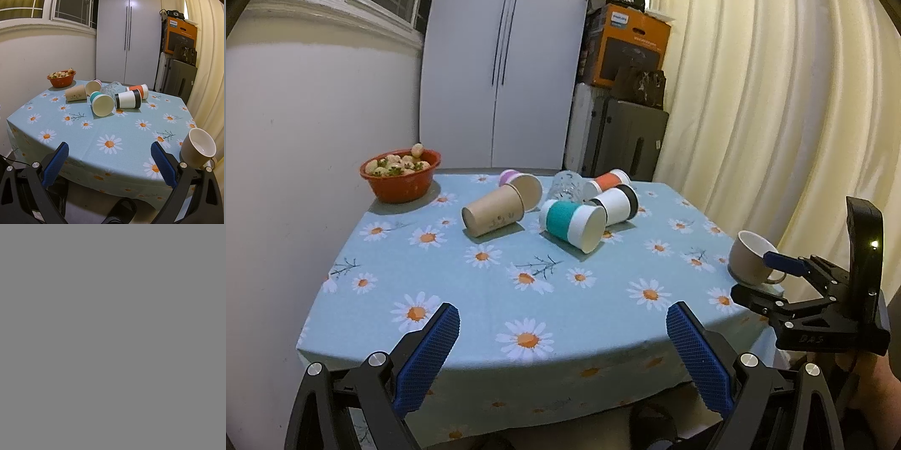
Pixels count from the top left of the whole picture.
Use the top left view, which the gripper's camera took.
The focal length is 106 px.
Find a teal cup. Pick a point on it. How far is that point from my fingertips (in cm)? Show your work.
Where the fingertips would meet: at (109, 143), depth ≈ 12.9 cm
Teal cup: at (102, 103), depth ≈ 33.7 cm
Forward = object depth - fingertip depth = 33.7 - 12.9 = 20.8 cm
Right of the fingertips ≈ -2.4 cm
Down from the fingertips ≈ -7.2 cm
Total distance = √(forward² + right² + down²) = √(20.8² + (-2.4)² + (-7.2)²) = 22.1 cm
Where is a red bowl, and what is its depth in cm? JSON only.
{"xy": [61, 80], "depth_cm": 52.1}
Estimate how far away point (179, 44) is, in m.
0.879
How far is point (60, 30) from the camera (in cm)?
70.6
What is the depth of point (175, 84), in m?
1.010
